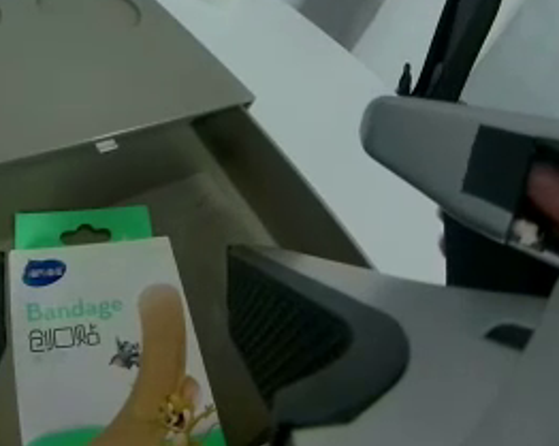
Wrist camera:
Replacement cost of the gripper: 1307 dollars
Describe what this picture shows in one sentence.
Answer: A grey and black gripper reaches towards an open drawer-like container holding a white and green box of bandages with cartoon characters on it.
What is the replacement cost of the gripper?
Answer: 1307 dollars
Could you estimate how far the small green bandage package seen at (107, 383) is from the camera? Report lengths in centimetres. Round it. Write numbers in words.
Answer: Ten centimetres
Tell me the distance from the viewpoint to point (120, 118). Report lengths in centimetres. Round it. Write numbers in words.
Answer: Thirteen centimetres
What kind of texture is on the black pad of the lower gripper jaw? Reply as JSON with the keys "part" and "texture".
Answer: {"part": "black gripper pad", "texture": "ridged"}
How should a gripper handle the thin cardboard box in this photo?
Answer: Grip it gently to avoid crushing it.
